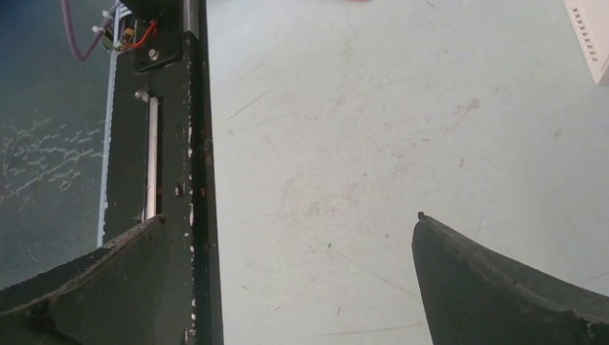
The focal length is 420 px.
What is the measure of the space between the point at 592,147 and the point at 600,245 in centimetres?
7.7

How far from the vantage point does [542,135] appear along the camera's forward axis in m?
0.35

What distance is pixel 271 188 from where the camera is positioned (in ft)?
1.39

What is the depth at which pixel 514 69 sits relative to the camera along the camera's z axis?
0.38 meters

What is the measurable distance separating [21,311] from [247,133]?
0.39 metres

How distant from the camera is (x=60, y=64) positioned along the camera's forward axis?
616 millimetres

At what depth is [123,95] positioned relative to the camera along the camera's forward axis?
54.1 centimetres

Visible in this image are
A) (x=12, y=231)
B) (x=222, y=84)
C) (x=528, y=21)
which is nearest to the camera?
(x=528, y=21)

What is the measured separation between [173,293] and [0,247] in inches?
11.26

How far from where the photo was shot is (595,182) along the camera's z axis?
1.063 ft

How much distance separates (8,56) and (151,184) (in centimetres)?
42.6

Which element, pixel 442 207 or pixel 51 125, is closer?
pixel 442 207

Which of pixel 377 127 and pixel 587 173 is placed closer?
pixel 587 173

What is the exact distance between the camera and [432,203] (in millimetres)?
362

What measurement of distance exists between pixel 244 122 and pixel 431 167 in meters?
0.21

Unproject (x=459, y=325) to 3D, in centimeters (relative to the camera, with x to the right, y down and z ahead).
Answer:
(3.9, 3.9, 10.7)

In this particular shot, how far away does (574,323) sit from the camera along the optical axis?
0.06 meters

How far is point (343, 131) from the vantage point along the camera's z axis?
41.6cm

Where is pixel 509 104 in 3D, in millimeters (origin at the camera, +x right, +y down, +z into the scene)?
(177, -59, 368)

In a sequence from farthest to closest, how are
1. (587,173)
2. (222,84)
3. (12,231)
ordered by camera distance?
(12,231), (222,84), (587,173)

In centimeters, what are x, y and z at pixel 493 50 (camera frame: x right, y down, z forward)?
(17.4, -11.2, 38.9)

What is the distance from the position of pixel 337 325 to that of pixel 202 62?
0.36 m

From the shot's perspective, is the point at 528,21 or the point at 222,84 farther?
the point at 222,84
